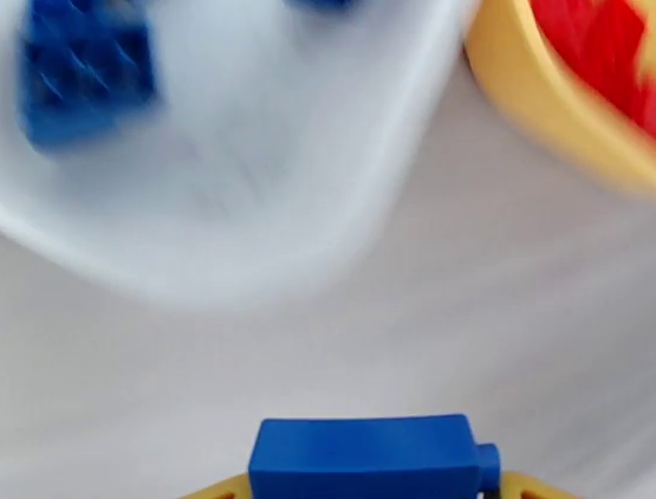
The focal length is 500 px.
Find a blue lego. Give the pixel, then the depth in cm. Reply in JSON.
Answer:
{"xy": [363, 483], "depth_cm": 7.0}

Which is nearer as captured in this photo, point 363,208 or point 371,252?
point 363,208

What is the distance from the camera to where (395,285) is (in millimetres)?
205

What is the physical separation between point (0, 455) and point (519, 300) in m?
0.25

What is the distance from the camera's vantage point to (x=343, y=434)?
0.08m

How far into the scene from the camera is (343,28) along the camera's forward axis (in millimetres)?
190

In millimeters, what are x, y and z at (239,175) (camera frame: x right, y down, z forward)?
(-34, -28, 186)

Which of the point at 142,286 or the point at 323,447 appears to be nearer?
the point at 323,447

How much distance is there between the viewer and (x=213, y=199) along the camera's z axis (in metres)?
0.18

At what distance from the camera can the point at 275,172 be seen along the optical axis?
188 mm

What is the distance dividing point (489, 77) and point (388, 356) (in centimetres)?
12.4

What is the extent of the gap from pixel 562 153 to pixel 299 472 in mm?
208

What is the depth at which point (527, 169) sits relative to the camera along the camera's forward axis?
0.22m

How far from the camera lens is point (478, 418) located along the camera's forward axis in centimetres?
21.7

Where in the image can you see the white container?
[169,235]

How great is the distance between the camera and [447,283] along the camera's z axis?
0.689 ft

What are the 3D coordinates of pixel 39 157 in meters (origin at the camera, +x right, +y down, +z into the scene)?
(-0.113, -0.036, 0.166)

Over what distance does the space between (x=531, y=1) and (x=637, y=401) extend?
23.1 cm
